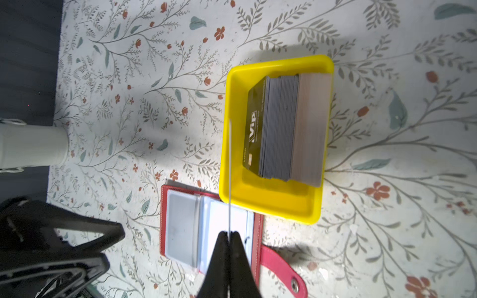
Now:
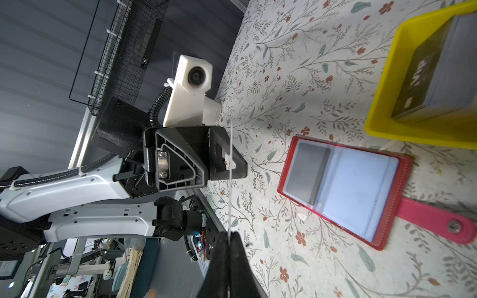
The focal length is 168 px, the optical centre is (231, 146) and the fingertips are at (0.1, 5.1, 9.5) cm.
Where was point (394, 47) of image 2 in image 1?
[228, 93]
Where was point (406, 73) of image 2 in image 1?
[245, 120]
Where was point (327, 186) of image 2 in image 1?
[205, 243]
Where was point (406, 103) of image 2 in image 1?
[249, 159]
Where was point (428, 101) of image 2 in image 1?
[261, 171]
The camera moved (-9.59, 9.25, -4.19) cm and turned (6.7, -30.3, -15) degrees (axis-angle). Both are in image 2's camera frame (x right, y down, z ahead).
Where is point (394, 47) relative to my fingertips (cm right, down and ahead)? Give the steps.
In image 1: (228, 93)
Lens distortion: small
With the camera's turn undone = (228, 93) rotated by (-6.7, 30.3, 15) degrees = (337, 121)
Parallax in y = 121 - 47 = 74 px
Pixels from centre = 121 - 146 = -25 px
Depth = (focal length · move down - pixels from centre · move ahead) / parallax = (168 · 9.25 - (-25) · (-4.19)) / 74 = (1554 - 104.75) / 74 = 1449.25 / 74 = 19.6 cm
Right of the camera ≈ 19.2 cm
Down from the camera ≈ -10.9 cm
From the fingertips = (right, down, depth) - fingertips = (19.2, -10.9, 19.6) - (0.1, 5.1, 9.5) = (19.1, -16.0, 10.1) cm
Between the fingers? no
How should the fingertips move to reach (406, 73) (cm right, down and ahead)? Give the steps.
In image 1: (245, 120)
Lens distortion: small
With the camera's turn undone = (245, 120) rotated by (-6.7, 30.3, 15) degrees = (353, 156)
Parallax in y = 156 - 73 = 83 px
Pixels from centre = 156 - 146 = 10 px
Depth = (focal length · move down - pixels from centre · move ahead) / parallax = (168 · 9.25 - 10 · (-4.19)) / 83 = (1554 - (-41.9)) / 83 = 1595.9 / 83 = 19.2 cm
Right of the camera ≈ 20.2 cm
Down from the camera ≈ -7.8 cm
From the fingertips = (right, down, depth) - fingertips = (20.2, -7.8, 19.2) - (0.1, 5.1, 9.5) = (20.1, -12.9, 9.7) cm
Between the fingers? no
